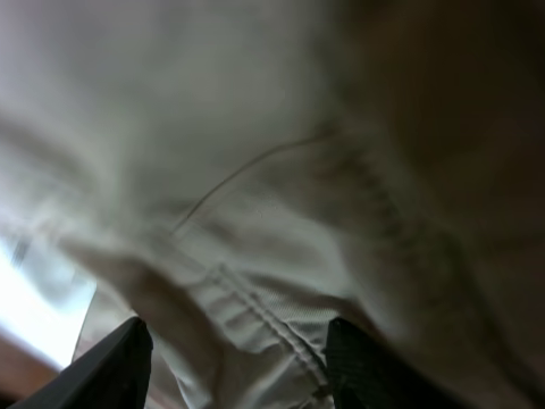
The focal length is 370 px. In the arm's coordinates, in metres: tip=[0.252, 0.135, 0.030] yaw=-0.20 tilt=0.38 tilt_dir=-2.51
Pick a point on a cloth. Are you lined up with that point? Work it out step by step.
Cloth: at (299, 163)
Going straight down, the gripper lands at: (264, 251)
Error right in the picture ≈ 0.008 m
Error up in the picture ≈ 0.032 m
Picture right, in the arm's axes = (cos(yaw), sin(yaw)) = (cos(-0.20), sin(-0.20)) = (0.980, -0.199)
Picture up, in the arm's axes = (-sin(yaw), cos(yaw)) = (0.199, 0.980)
Move = error right × picture right + error up × picture up = 0.008 × (0.980, -0.199) + 0.032 × (0.199, 0.980) = (0.014, 0.030) m
New position = tip + move = (0.252, 0.135) + (0.014, 0.030) = (0.266, 0.165) m
Distance to move = √(0.014² + 0.030²) = 0.033 m
Lined up (within 0.02 m)? 0.033 ≥ 0.02, so no
